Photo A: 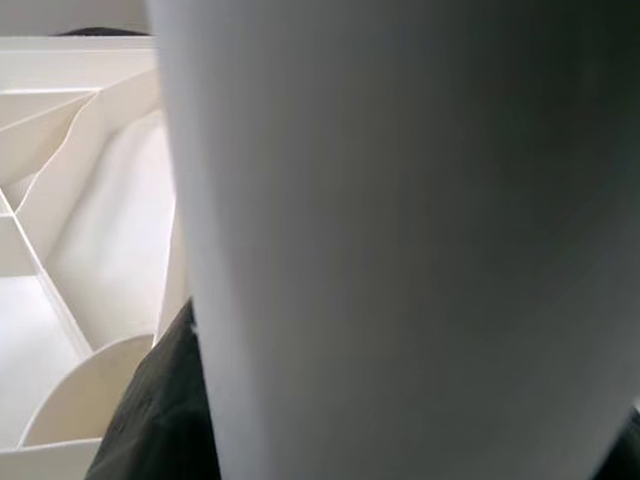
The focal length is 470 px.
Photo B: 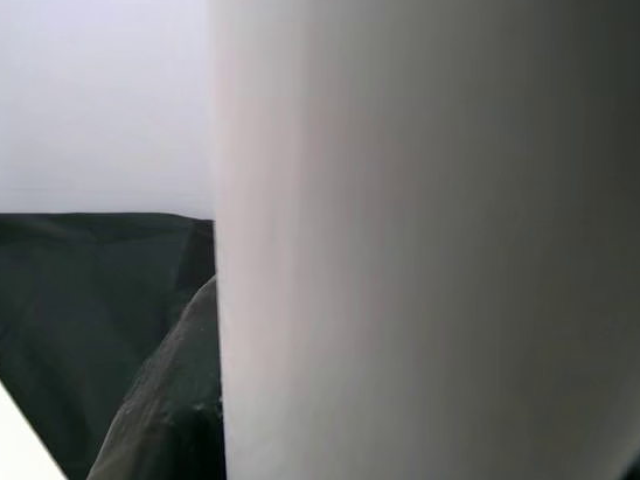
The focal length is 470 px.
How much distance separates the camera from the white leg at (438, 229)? approx. 2.7 inches
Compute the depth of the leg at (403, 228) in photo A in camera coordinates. approx. 2.0 inches
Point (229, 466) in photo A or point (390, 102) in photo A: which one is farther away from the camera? point (229, 466) in photo A
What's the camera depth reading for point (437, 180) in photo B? approx. 2.9 inches
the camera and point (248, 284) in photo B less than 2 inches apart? no
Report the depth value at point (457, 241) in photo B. approx. 2.6 inches
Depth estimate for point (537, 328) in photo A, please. approx. 2.1 inches
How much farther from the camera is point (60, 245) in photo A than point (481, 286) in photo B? 9.8 inches
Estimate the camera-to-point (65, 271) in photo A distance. approx. 11.7 inches
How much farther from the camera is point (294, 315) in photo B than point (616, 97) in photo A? 1.1 inches
